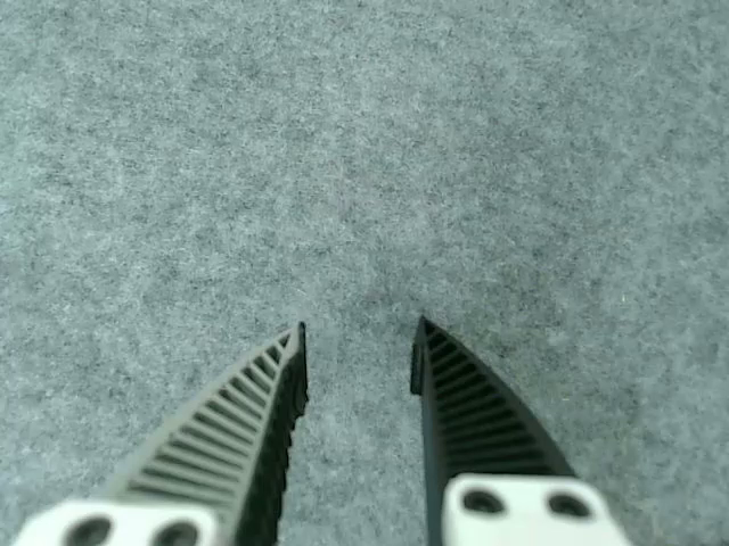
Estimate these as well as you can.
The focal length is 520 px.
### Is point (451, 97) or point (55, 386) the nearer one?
Point (55, 386)

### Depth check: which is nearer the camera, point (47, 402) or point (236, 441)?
Point (236, 441)

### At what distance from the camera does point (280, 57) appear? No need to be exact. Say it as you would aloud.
Twenty centimetres

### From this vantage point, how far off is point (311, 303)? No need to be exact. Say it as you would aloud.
Nineteen centimetres

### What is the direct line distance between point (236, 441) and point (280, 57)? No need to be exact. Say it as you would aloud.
Sixteen centimetres

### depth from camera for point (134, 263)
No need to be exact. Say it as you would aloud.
Eighteen centimetres

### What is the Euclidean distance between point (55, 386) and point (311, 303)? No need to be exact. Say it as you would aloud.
Nine centimetres

